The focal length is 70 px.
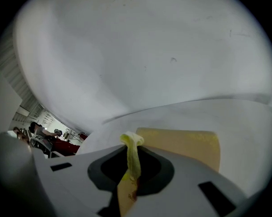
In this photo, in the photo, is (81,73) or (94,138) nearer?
(81,73)

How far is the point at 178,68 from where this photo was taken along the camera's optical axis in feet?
0.39

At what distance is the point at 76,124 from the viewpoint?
2.716ft

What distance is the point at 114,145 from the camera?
0.669ft

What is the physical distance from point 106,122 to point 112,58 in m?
0.38

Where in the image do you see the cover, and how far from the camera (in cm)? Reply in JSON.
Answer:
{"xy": [182, 145], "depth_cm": 8.1}

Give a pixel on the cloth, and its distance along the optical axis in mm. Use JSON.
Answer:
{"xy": [133, 153], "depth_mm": 94}

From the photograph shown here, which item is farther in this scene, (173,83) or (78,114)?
(78,114)

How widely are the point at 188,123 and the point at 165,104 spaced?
0.281 ft

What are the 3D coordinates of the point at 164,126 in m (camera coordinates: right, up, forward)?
(0.075, -0.047, 0.164)

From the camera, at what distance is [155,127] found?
0.18m

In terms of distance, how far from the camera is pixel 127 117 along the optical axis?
0.27 meters

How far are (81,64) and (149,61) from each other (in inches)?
7.82

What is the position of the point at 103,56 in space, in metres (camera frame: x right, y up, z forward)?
(-0.076, 0.126, 0.130)

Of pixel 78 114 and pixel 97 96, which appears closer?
pixel 97 96

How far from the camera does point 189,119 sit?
0.14m

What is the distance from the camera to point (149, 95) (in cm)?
19.2

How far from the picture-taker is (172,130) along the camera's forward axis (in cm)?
10.5

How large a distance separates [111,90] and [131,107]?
0.09m
